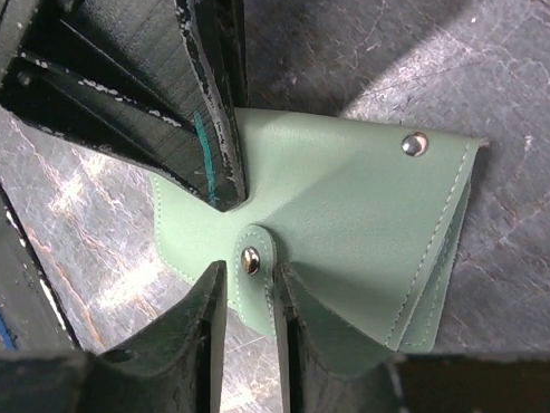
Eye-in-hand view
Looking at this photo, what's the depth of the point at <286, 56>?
6.0 in
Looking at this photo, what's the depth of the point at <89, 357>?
1.3 in
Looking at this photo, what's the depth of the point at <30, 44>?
3.9 in
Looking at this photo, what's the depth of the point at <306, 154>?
5.3 in
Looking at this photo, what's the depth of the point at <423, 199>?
4.9 in
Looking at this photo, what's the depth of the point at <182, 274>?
7.1 in
